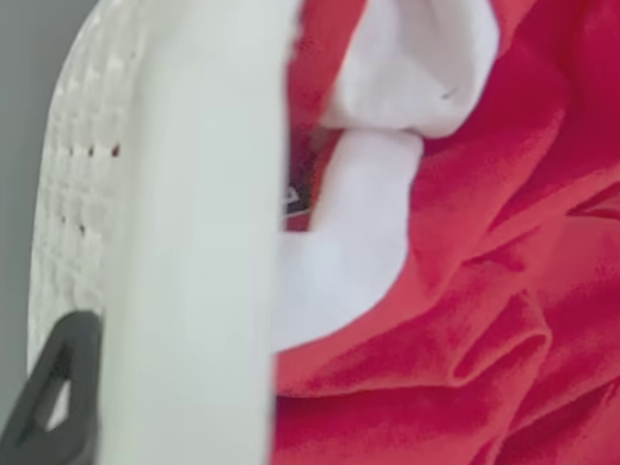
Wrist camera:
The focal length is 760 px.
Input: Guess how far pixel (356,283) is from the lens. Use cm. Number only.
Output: 12.1
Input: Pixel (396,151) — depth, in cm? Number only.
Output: 12.8
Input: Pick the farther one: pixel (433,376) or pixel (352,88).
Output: pixel (433,376)
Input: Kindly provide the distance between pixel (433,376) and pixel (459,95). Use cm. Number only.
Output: 5.2
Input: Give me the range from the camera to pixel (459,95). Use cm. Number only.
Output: 12.2
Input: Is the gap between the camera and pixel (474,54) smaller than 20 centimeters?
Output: yes
